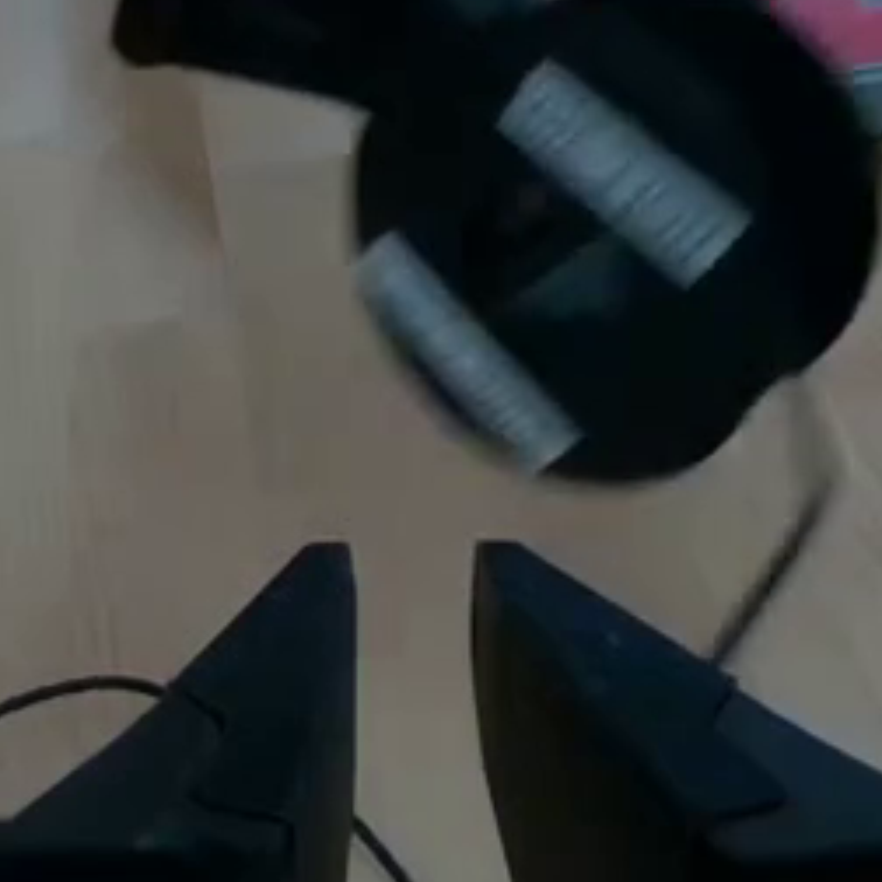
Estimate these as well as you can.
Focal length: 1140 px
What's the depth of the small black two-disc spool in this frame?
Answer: Roughly 14.7 cm
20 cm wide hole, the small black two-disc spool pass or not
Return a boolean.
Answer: True
